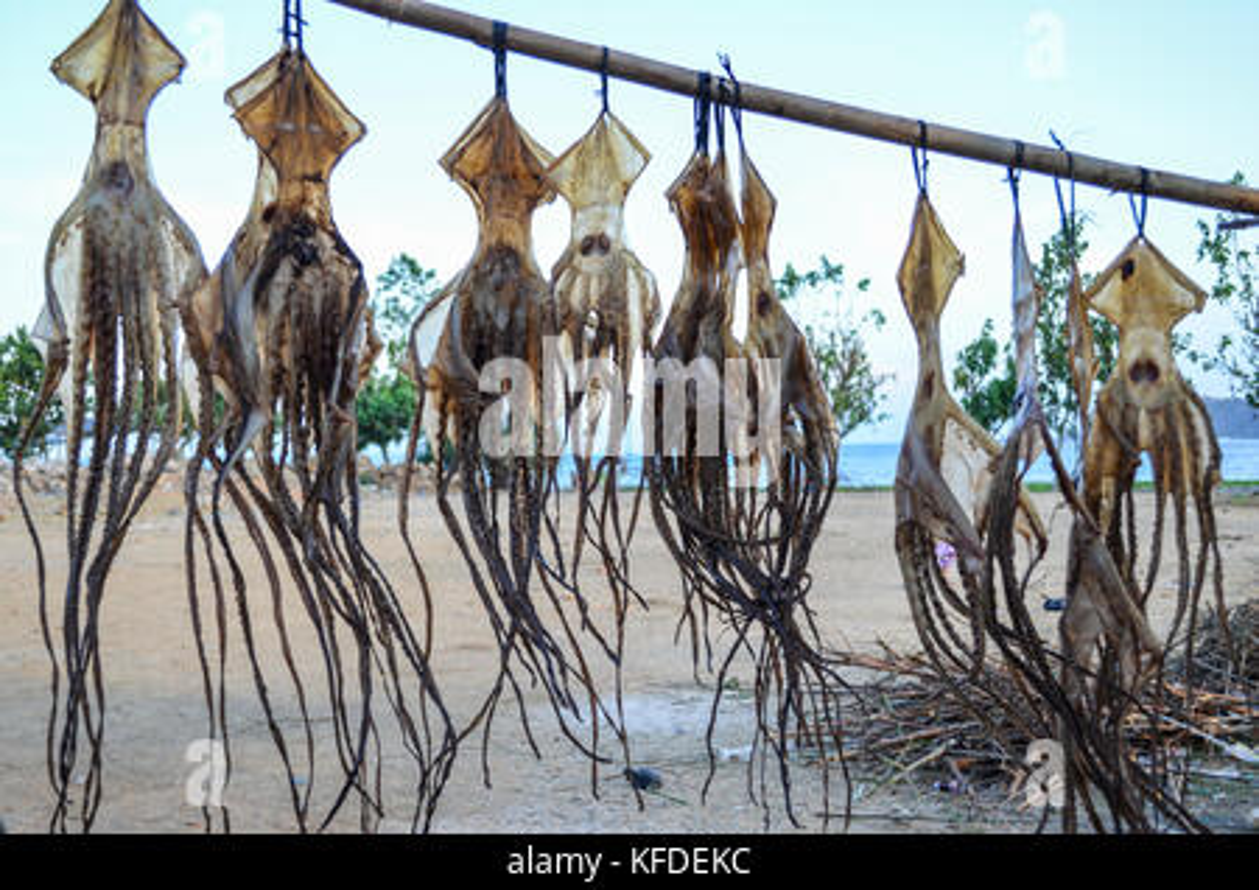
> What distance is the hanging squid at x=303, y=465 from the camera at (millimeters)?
The range from the camera to the hanging squid at x=303, y=465 is 2234 millimeters.
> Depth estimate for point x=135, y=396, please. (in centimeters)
Point x=135, y=396 is at a depth of 215.3 centimeters.
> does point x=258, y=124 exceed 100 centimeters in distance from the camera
yes
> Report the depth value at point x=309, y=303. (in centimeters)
Point x=309, y=303 appears at a camera distance of 221.9 centimeters.
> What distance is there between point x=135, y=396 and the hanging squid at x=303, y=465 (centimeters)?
In the real scene, point x=135, y=396 and the hanging squid at x=303, y=465 are separated by 23.6 centimeters, point to point.
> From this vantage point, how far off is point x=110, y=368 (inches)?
Relative to the camera, point x=110, y=368 sits at a depth of 84.5 inches.
